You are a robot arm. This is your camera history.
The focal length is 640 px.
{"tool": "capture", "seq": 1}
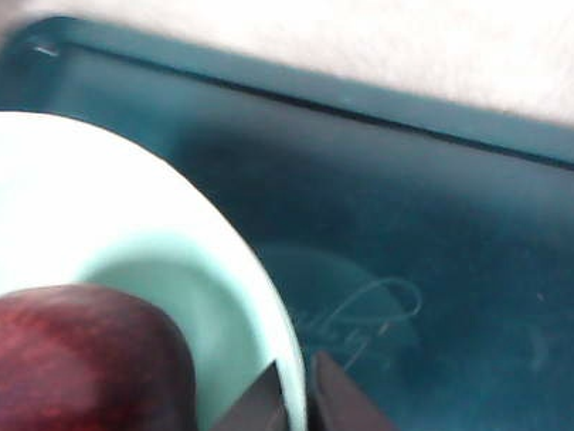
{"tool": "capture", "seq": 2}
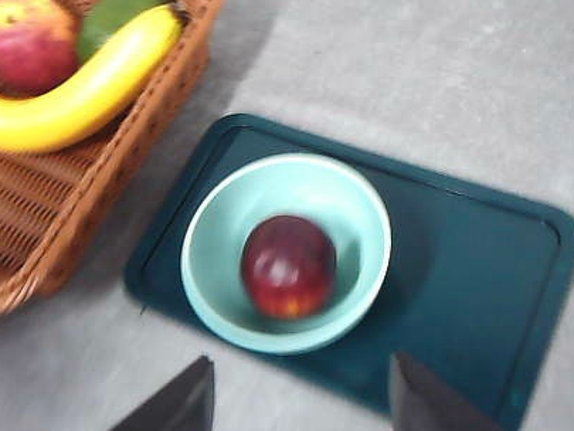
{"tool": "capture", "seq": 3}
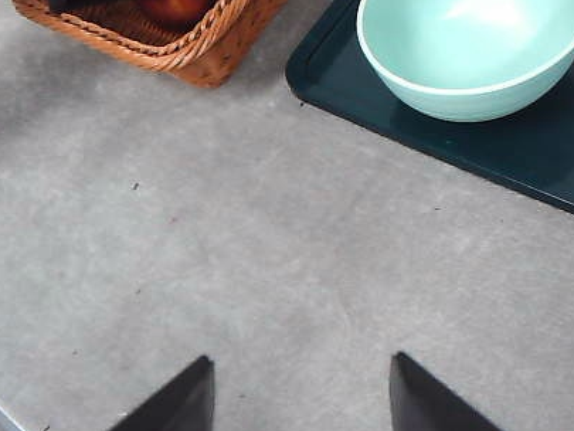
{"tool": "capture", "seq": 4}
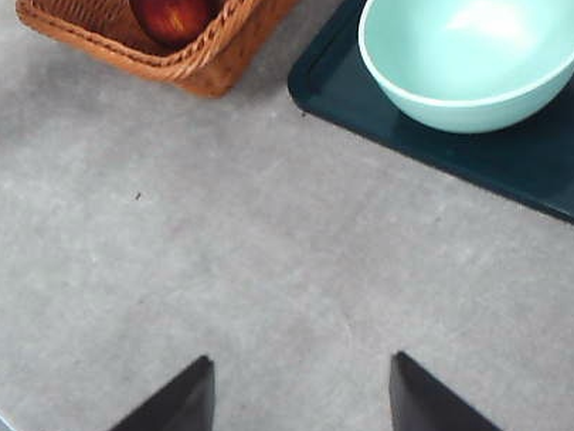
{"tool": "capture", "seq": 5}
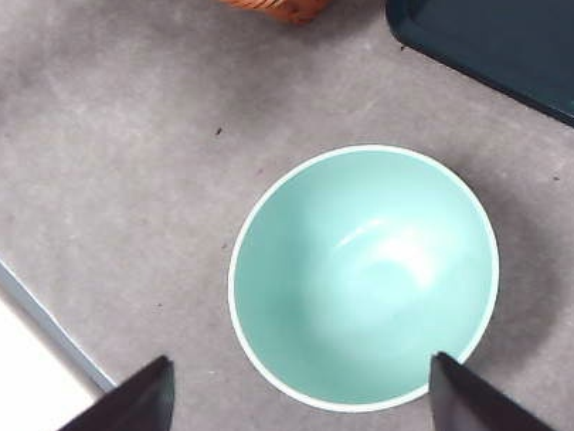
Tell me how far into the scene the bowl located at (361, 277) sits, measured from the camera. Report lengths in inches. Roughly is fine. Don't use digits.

Thirteen inches

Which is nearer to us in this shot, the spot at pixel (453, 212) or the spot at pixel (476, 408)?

The spot at pixel (476, 408)

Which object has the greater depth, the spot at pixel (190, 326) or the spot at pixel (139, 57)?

The spot at pixel (139, 57)

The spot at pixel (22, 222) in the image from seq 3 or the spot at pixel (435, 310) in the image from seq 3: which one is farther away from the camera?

The spot at pixel (22, 222) in the image from seq 3

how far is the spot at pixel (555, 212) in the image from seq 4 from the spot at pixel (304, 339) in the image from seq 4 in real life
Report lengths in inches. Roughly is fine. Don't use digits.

Six inches

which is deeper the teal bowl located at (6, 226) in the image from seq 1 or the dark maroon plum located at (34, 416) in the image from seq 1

The teal bowl

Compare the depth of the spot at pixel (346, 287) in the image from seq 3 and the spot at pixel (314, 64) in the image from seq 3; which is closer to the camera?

The spot at pixel (346, 287) in the image from seq 3

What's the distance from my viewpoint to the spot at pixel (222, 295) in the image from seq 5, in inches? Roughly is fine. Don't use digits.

Fourteen inches

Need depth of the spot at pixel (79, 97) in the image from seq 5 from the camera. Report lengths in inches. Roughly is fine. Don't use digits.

Eighteen inches

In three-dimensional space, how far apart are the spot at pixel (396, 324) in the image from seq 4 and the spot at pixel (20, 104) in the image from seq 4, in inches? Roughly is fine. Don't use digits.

Fourteen inches

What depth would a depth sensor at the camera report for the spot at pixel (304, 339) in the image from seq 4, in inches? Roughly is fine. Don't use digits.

Thirteen inches

